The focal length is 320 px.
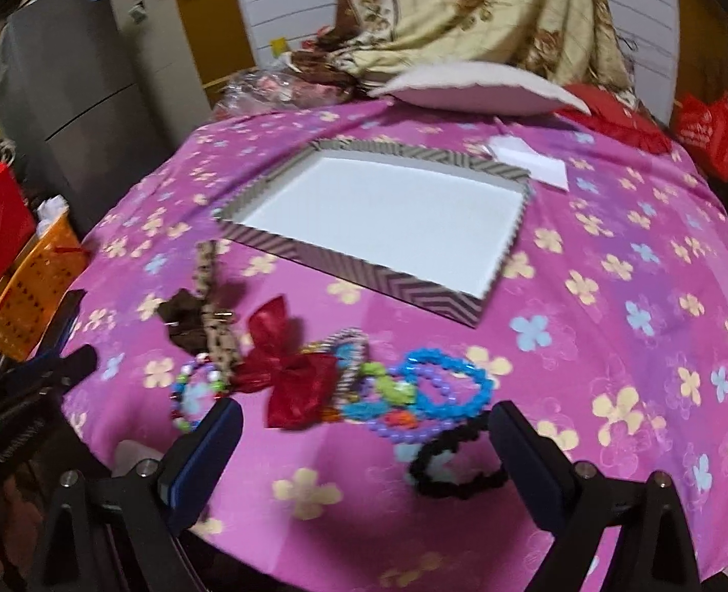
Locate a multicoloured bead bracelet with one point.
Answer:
(193, 389)

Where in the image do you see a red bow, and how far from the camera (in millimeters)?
(287,368), 207 millimeters

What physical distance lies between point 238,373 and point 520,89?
627 millimetres

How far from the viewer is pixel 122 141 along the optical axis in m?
0.957

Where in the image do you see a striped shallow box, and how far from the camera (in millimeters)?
(357, 271), 271 millimeters

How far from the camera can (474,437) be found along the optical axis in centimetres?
18.2

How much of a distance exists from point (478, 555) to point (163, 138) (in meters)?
2.048

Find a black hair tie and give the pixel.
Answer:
(454, 468)

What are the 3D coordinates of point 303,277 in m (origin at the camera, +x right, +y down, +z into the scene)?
(-0.060, -0.018, 0.307)

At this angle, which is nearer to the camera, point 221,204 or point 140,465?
point 140,465

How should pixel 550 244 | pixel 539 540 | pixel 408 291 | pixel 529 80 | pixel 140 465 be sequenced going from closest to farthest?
pixel 140 465 < pixel 539 540 < pixel 408 291 < pixel 550 244 < pixel 529 80

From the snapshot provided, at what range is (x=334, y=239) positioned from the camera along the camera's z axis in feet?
1.103

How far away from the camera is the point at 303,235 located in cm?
35.1

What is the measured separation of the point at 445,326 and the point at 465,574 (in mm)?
187

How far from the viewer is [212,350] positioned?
244 mm

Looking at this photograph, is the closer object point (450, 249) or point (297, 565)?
point (297, 565)

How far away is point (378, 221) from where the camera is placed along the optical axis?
0.345 m

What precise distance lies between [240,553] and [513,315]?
0.280 m

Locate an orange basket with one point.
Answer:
(23, 291)

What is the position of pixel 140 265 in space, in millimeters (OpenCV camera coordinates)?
(-333, -50, 381)

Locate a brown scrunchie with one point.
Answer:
(185,317)

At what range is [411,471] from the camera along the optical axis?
6.86 inches

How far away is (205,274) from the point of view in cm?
26.0
